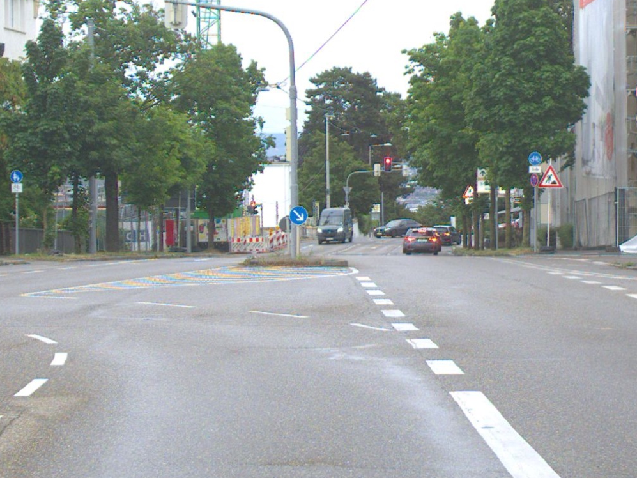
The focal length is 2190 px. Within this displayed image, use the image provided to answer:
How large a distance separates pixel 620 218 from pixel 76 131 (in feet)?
63.9

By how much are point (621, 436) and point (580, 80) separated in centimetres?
5850

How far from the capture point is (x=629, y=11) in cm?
7400

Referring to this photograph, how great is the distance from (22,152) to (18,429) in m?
64.9

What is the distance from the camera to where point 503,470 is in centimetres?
1211

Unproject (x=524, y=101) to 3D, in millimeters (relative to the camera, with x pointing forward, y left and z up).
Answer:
(72364, -6807, 4515)

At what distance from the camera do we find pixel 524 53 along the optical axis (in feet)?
236

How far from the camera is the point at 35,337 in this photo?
75.2 feet

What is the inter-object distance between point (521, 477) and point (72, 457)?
2691 millimetres

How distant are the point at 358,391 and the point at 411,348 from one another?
15.2 ft

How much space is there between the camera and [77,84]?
240 feet

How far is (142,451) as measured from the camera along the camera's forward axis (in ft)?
42.6

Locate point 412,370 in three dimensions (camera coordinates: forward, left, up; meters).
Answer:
(18.72, -0.80, -1.11)

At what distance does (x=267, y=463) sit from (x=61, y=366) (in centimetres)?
733

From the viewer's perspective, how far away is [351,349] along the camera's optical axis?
21.0 meters

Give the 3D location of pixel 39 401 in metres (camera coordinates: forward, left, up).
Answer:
(15.98, 2.04, -1.18)

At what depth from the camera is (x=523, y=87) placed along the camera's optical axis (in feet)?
234

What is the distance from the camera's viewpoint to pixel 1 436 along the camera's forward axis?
13.7m
